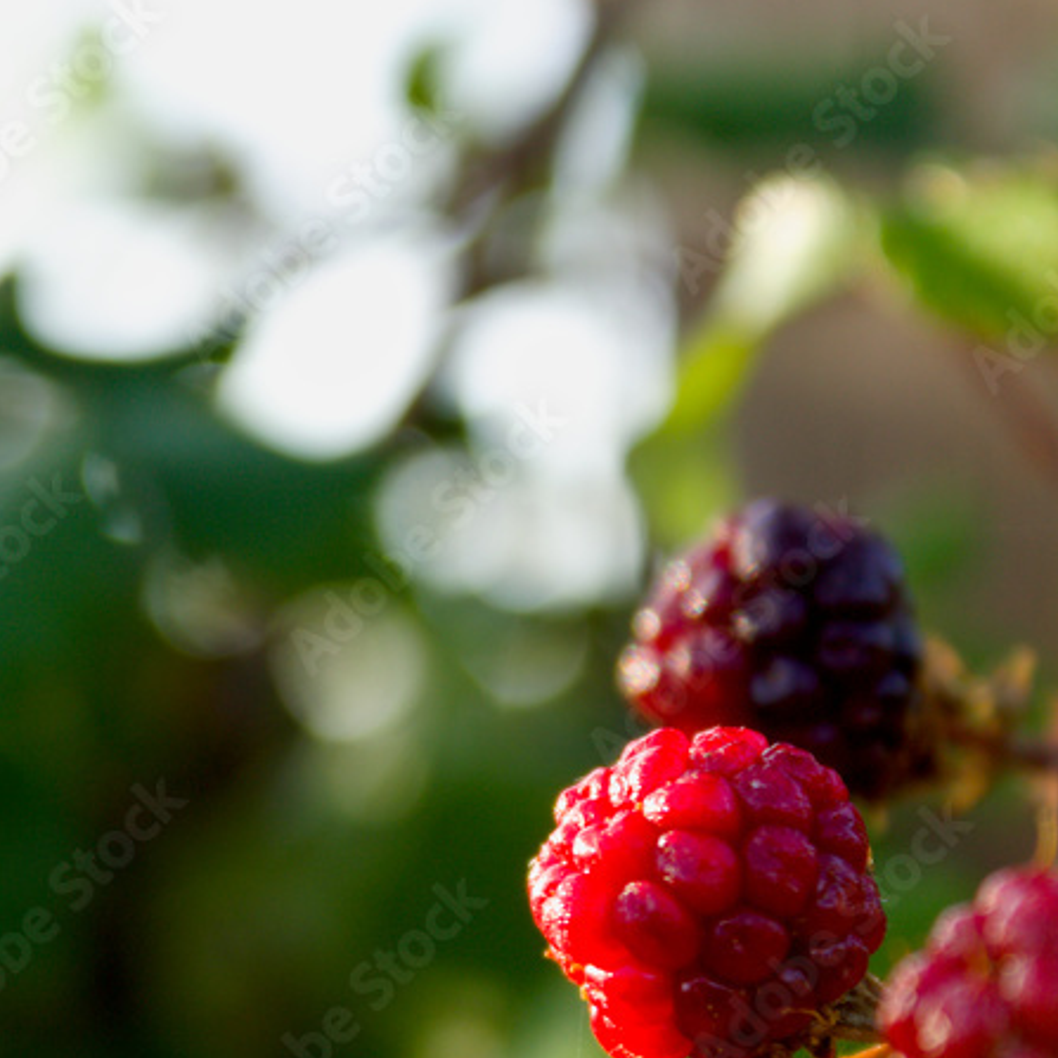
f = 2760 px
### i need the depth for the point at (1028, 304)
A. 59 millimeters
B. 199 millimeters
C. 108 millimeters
B

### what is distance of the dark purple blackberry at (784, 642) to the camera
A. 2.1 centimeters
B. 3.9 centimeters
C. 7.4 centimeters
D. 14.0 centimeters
D

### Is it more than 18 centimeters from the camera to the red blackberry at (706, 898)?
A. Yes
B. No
B

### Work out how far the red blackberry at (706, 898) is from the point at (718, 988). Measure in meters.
0.004 meters

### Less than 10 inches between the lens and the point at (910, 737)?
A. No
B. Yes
B

